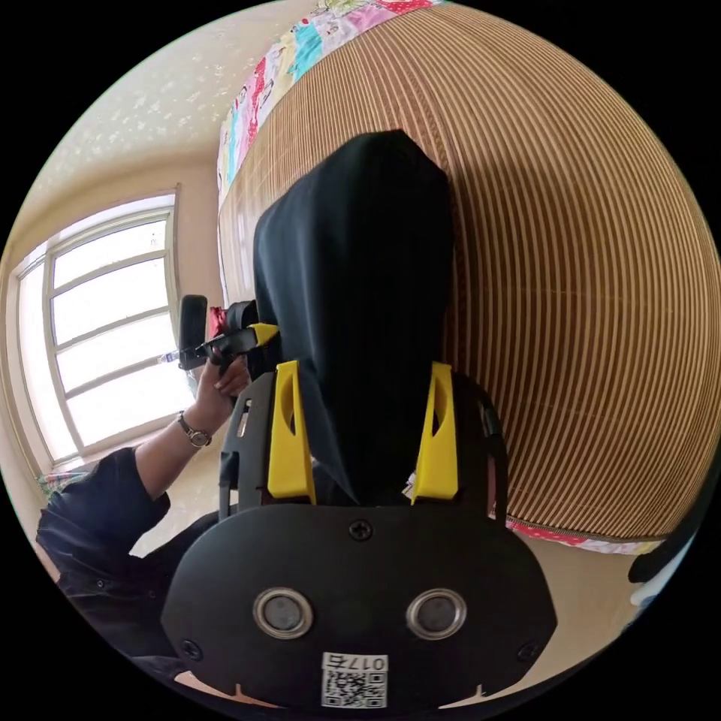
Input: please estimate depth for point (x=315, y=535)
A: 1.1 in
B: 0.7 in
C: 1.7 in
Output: C
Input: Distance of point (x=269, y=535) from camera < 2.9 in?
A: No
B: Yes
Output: B
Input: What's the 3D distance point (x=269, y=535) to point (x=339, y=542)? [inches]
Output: 0.7 in
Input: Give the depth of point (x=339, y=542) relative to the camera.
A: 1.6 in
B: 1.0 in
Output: A
